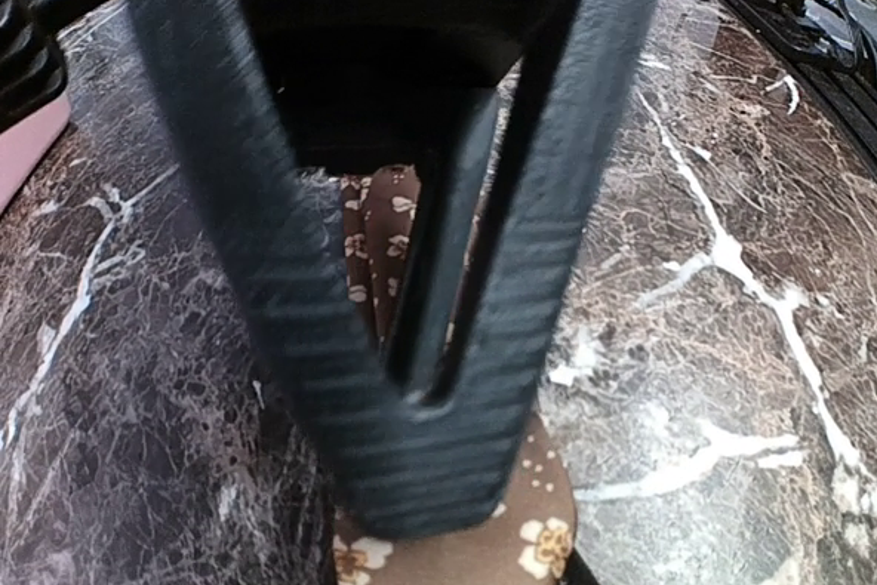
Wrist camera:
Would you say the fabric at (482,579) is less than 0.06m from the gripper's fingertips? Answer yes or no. Yes.
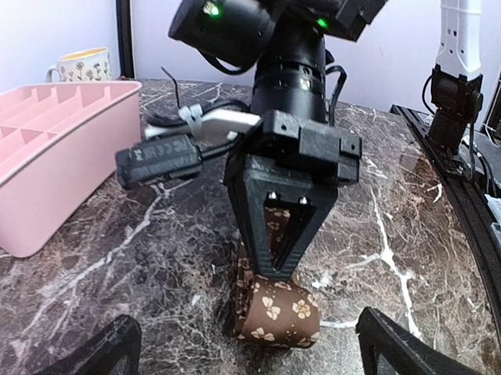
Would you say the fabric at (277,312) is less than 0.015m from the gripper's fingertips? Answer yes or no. No.
